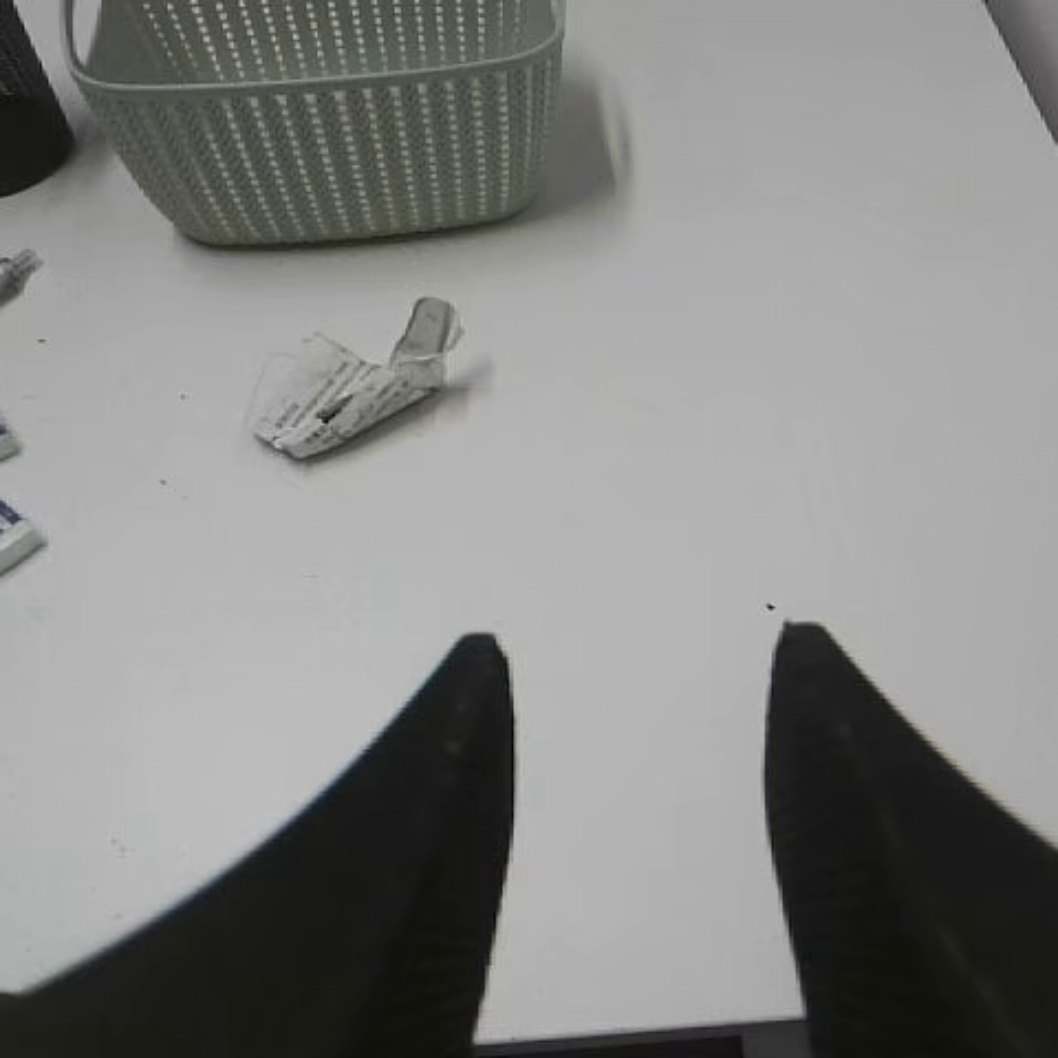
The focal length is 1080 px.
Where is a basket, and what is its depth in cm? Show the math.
Pixel: (267, 120)
Endpoints: (100, 122), (552, 122)
Size in the image = 552 - 100 = 452 px
Physical size ~ 18.7 cm
Distance = focal length * physical size / size in the image = 1080 * 18.7 / 452 = 44.7 cm
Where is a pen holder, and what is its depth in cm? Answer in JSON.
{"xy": [7, 131], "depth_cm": 51.4}
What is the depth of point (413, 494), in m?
0.418
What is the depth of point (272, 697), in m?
0.365
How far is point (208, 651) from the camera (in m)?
0.375
